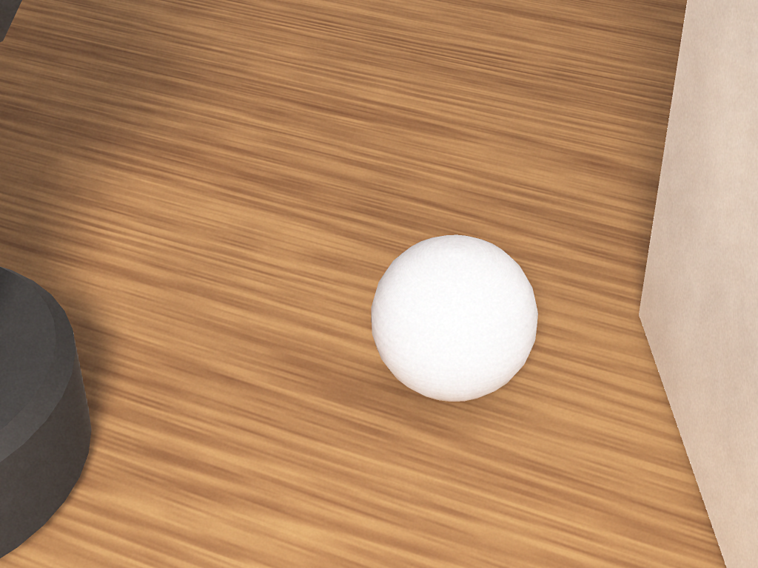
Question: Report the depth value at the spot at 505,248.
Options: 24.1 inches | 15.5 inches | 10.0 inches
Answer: 15.5 inches

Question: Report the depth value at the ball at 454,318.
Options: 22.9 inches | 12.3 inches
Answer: 12.3 inches

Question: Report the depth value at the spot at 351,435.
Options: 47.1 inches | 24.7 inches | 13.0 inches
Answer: 13.0 inches

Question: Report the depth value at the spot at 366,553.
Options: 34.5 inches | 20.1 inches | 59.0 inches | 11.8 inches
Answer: 11.8 inches

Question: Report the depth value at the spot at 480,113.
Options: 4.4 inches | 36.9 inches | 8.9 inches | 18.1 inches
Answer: 18.1 inches

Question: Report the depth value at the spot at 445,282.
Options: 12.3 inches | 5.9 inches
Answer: 12.3 inches

